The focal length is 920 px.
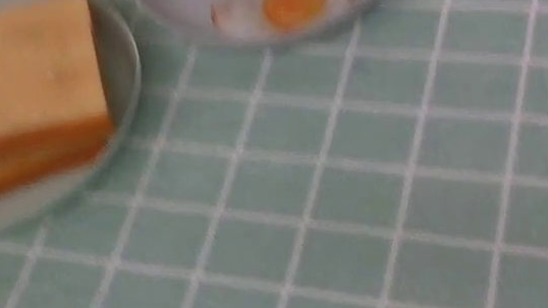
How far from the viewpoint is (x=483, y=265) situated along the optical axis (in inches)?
17.85

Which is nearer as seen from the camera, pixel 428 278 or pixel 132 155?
pixel 428 278

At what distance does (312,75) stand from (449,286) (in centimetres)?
16.4

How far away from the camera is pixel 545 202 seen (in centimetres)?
46.9

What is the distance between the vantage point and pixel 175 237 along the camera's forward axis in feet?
1.644

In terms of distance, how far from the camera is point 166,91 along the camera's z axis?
57.1 centimetres

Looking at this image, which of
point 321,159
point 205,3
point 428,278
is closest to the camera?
point 428,278

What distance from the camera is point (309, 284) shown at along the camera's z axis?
0.466 m

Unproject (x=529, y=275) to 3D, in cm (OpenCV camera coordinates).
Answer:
(12.1, 5.8, 44.5)

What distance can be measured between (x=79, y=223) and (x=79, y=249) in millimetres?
18

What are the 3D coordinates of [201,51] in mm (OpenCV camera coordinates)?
(-46, -65, 587)

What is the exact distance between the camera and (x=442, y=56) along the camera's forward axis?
1.783 feet

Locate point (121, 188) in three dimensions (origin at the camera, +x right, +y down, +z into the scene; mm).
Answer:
(-88, 20, 531)

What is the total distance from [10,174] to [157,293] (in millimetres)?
118

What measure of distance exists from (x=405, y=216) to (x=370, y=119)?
7.0 centimetres

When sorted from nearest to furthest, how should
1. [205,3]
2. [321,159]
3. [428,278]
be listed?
[428,278]
[321,159]
[205,3]

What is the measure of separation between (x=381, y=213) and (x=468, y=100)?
0.087m

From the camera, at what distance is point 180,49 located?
1.940ft

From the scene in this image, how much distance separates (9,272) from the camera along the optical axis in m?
0.509

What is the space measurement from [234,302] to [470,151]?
0.486ft

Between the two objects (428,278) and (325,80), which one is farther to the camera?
(325,80)

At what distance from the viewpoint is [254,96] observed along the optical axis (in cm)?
55.4

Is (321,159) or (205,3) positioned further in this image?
(205,3)
